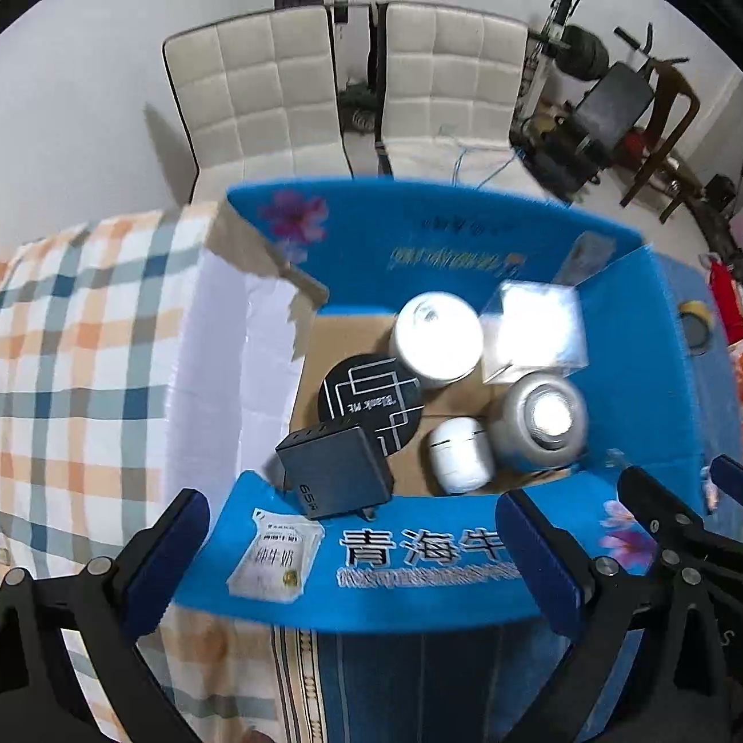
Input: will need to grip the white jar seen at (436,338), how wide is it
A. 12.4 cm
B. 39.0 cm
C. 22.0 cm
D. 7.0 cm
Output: D.
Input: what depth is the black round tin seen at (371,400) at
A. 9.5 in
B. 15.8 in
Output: A.
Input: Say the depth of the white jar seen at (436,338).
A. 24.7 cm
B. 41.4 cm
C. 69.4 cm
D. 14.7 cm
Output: A.
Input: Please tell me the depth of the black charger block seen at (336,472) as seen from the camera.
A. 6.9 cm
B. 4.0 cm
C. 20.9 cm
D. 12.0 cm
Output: C.
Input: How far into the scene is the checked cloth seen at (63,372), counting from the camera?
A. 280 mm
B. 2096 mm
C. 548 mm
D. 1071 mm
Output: A.
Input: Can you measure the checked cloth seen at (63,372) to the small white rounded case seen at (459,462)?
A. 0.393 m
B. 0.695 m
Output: A.
